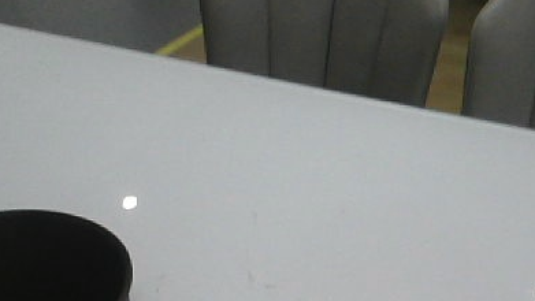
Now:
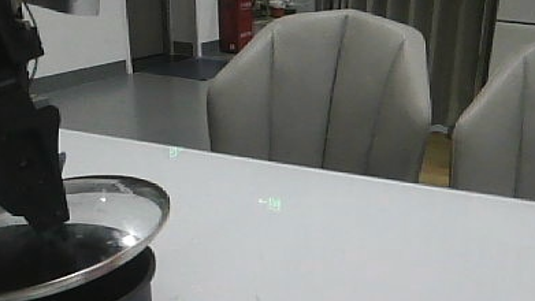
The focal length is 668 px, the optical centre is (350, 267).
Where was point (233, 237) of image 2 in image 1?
[225, 188]
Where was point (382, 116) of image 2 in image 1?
[391, 9]
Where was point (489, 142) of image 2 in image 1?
[510, 43]
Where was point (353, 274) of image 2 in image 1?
[355, 238]
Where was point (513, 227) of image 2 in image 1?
[532, 167]
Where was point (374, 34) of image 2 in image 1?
out of view
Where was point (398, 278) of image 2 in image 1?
[404, 242]
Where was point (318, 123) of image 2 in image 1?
[320, 15]
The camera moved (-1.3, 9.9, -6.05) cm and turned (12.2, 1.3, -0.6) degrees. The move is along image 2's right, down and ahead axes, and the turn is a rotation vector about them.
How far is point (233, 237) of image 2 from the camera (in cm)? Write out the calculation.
In image 1: (225, 188)
Lens distortion: small
With the camera's turn undone = (225, 188) rotated by (-12.2, -1.3, 0.6) degrees = (210, 329)
Parallax in y = 329 - 237 = 92 px
Pixels from centre = 329 - 267 = 62 px
Depth = (focal length × move down - pixels from centre × move ahead) / parallax = (668 × 9.9 - 62 × (-6.05)) / 92 = (6613.2 - (-375.1)) / 92 = 6988.3 / 92 = 76.0 cm
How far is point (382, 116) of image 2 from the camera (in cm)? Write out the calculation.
In image 1: (391, 9)
Lens distortion: small
With the camera's turn undone = (391, 9) rotated by (-12.2, -1.3, 0.6) degrees = (376, 163)
Parallax in y = 163 - 116 = 47 px
Pixels from centre = 163 - 267 = -104 px
Depth = (focal length × move down - pixels from centre × move ahead) / parallax = (668 × 9.9 - (-104) × (-6.05)) / 47 = (6613.2 - 629.2) / 47 = 5984 / 47 = 127.3 cm
